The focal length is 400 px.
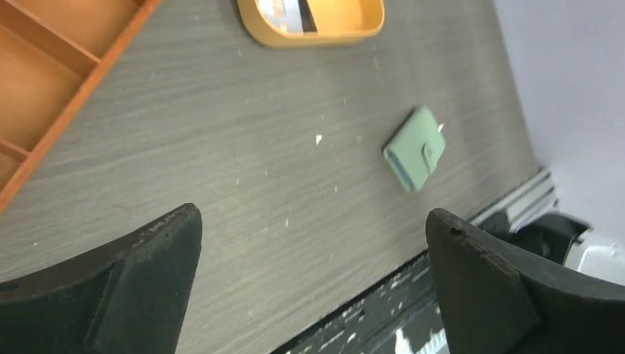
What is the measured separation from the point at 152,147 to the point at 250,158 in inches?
3.88

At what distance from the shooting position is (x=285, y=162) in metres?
0.444

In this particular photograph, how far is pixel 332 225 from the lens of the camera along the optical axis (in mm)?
473

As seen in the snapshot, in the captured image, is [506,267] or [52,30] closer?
[506,267]

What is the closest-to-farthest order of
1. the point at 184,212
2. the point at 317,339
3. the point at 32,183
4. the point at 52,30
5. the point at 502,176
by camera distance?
the point at 184,212 < the point at 52,30 < the point at 32,183 < the point at 317,339 < the point at 502,176

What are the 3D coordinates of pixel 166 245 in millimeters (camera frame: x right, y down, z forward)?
(-41, 19, 115)

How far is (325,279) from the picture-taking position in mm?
459

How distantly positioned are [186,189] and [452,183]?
0.411 m

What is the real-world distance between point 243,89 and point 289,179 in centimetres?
10.8

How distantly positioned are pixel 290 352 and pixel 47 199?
270mm

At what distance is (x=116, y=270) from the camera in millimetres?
88

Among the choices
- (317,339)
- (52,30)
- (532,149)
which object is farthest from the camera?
(532,149)

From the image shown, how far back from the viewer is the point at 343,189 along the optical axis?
19.22 inches

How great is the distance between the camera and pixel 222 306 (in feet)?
1.270

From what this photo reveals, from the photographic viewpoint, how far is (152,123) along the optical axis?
36.4 cm

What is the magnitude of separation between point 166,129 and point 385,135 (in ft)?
0.944

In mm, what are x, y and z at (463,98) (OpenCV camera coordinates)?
(251, -131, 659)

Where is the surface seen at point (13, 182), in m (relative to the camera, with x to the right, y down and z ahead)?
(-0.194, 0.003, 0.262)

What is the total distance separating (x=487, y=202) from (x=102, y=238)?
0.575 metres

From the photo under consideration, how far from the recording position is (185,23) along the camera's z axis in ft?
1.281

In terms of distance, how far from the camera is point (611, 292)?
0.205 feet

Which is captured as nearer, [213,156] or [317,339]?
[213,156]

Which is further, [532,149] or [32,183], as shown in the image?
[532,149]
